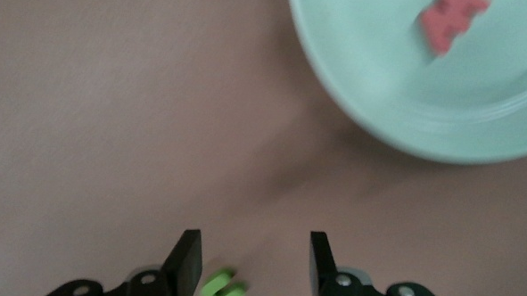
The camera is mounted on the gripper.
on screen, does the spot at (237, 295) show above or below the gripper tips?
below
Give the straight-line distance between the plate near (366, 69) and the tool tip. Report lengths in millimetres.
109 mm
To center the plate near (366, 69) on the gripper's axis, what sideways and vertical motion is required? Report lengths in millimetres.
58 mm to the right and 86 mm up
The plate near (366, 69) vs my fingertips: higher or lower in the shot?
higher
